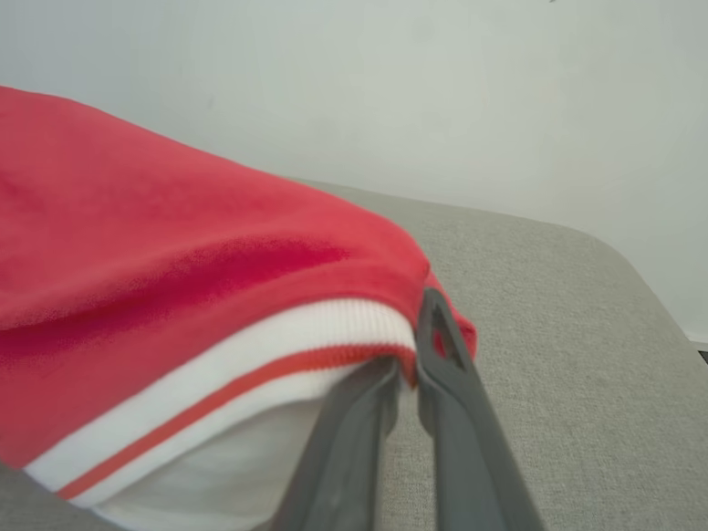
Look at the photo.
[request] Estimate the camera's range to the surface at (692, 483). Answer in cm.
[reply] Depth: 23.3 cm.
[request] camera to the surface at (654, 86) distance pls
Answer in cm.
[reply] Looks like 55.3 cm.
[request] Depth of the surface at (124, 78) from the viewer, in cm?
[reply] 60.0 cm.
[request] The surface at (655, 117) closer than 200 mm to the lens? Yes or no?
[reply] no
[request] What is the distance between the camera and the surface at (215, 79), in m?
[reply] Its depth is about 0.594 m.
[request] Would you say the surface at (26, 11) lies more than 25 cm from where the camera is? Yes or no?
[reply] yes
